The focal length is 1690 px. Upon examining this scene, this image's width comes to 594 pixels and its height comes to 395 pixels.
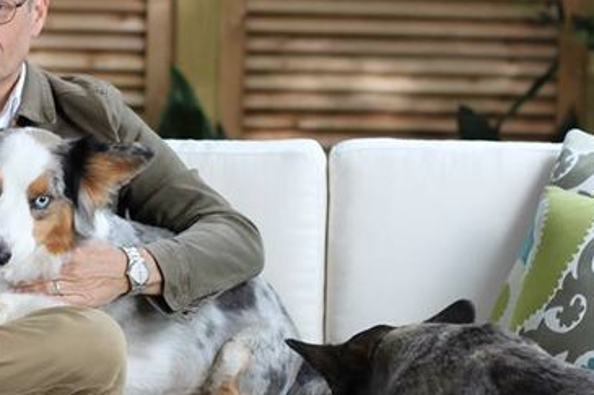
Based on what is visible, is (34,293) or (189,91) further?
(189,91)

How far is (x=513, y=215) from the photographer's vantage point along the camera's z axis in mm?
3168

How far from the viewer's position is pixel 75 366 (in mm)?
2577

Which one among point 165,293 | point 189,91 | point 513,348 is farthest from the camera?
point 189,91

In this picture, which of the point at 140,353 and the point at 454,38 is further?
the point at 454,38

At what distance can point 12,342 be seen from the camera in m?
2.54

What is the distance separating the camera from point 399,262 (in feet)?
10.4

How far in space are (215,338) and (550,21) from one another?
8.70 ft

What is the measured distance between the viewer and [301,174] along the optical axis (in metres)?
3.20

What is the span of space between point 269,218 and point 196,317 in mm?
307

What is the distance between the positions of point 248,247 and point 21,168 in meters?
0.49

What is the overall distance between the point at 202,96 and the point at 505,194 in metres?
2.27

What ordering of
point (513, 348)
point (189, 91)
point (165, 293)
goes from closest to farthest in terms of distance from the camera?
point (513, 348) → point (165, 293) → point (189, 91)

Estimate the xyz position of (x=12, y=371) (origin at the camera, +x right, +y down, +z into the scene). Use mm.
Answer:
(-431, 264, 2534)

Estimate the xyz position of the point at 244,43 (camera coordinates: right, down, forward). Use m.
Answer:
(-0.16, -0.49, 5.32)

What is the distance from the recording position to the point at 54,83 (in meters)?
3.08

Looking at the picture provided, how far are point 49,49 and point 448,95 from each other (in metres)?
1.27

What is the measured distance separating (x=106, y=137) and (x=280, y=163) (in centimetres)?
37

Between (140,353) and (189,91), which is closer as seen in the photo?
(140,353)

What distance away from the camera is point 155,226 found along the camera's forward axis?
10.1 ft

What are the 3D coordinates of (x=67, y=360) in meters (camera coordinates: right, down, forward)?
(-0.35, 0.25, 2.56)

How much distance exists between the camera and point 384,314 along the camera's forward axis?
315cm

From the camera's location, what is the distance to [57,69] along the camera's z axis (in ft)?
17.5
